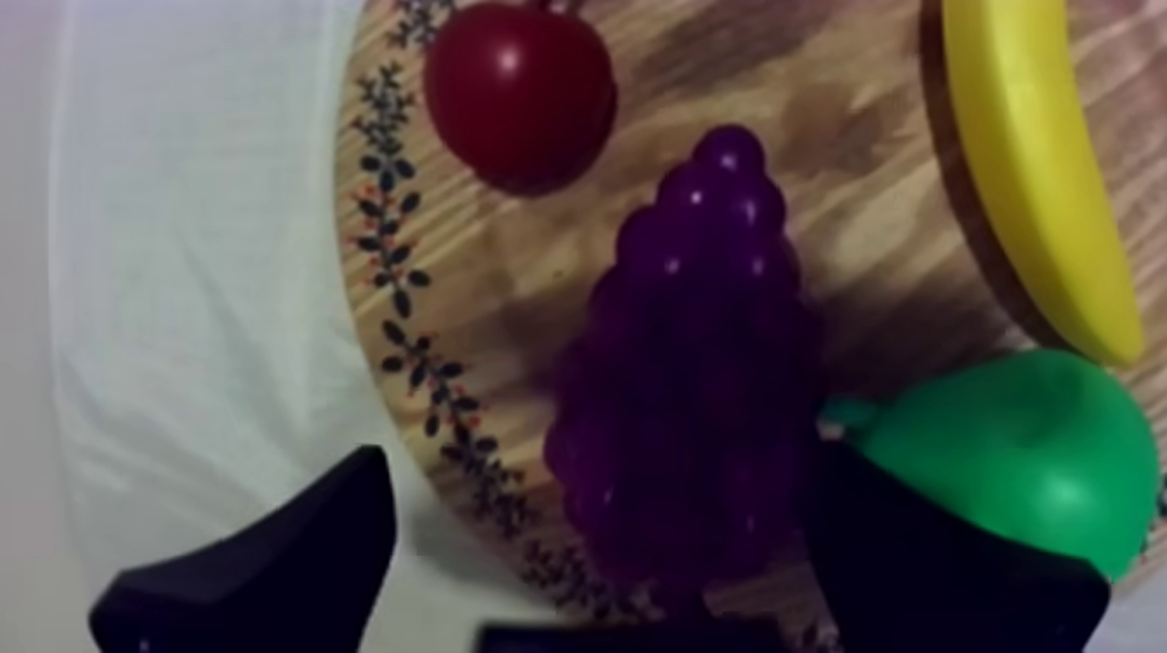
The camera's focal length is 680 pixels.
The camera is 19.9 centimetres above the work surface.
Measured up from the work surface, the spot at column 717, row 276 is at 4.5 centimetres.
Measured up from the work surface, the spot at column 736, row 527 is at 5.2 centimetres.
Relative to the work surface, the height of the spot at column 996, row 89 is 4.2 centimetres.
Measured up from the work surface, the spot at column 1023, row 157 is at 4.3 centimetres.
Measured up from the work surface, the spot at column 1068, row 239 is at 4.3 centimetres.
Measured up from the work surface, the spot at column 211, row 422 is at 0.0 centimetres.
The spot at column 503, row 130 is 4.5 centimetres above the work surface.
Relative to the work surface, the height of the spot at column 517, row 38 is 4.8 centimetres.
